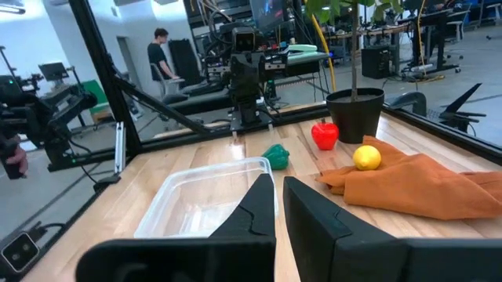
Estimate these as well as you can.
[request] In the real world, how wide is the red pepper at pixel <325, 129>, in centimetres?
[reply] 5.7 centimetres
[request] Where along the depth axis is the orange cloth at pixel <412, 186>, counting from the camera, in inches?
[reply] 13.0 inches
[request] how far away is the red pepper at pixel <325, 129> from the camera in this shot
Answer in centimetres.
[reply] 53.0 centimetres
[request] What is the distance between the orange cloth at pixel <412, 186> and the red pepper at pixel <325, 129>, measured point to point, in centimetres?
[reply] 22.5 centimetres
